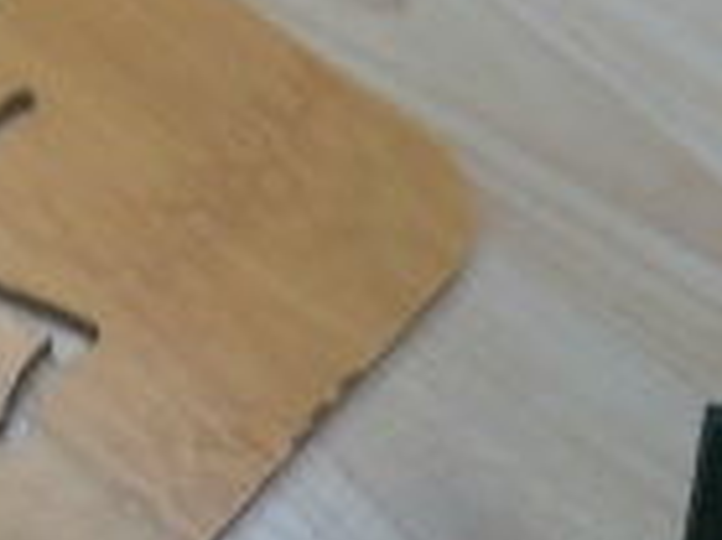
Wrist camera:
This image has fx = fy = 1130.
Prompt: How far from the spot at (116,246) is the spot at (402,288) in millimetres?
Response: Roughly 34 mm

Prompt: What is the depth value of the spot at (132,516) in millimetres?
Response: Roughly 118 mm

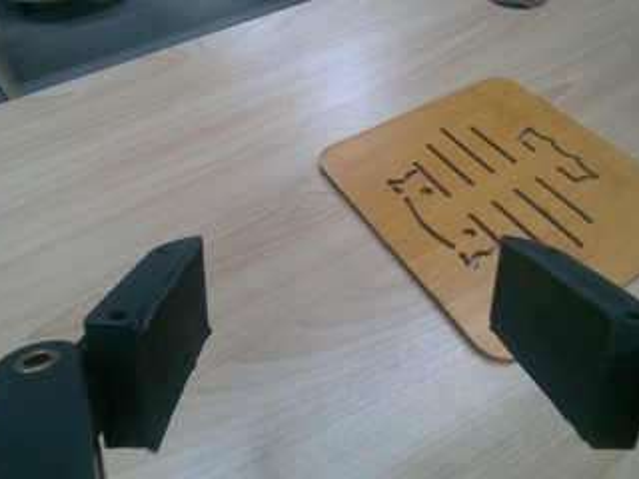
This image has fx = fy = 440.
Prompt: How far from the spot at (532,216) is the spot at (208,162) in millimetres?
Response: Roughly 169 mm

Prompt: What is the depth value of the spot at (120,124) in millimetres?
Response: Roughly 260 mm

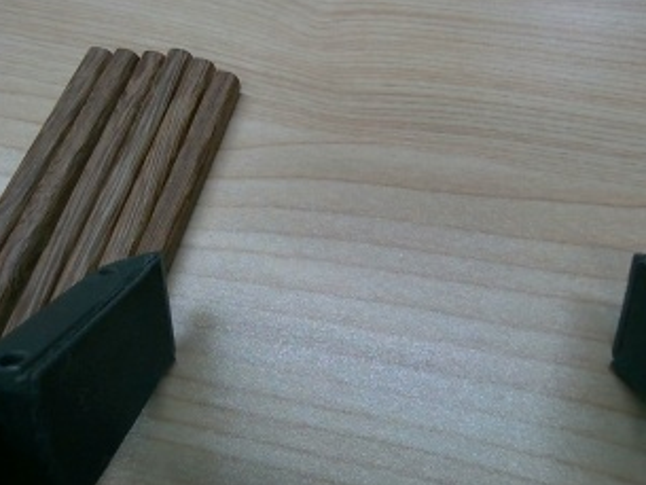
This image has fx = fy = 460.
Prompt: How far from the spot at (100,206) is the spot at (39,466) in millimetres?
Response: Roughly 65 mm

Prompt: What is the depth value of the spot at (39,466) in millimetres?
Response: Roughly 58 mm

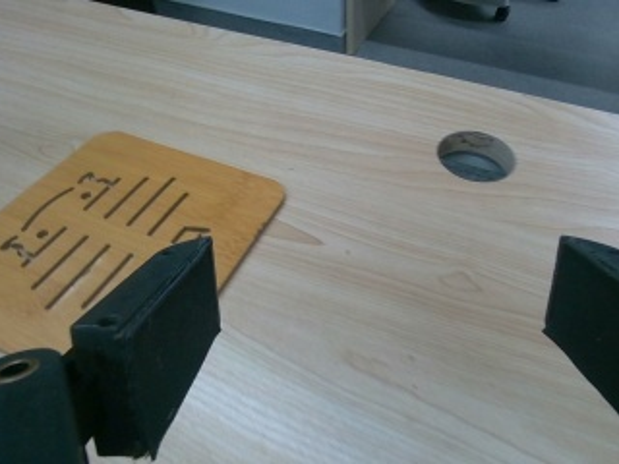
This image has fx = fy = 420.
Prompt: How far from the spot at (53,265) is the spot at (515,271) in millimetres?
Response: Roughly 234 mm

Prompt: What is the depth value of the spot at (515,271) in millimetres?
Response: Roughly 205 mm

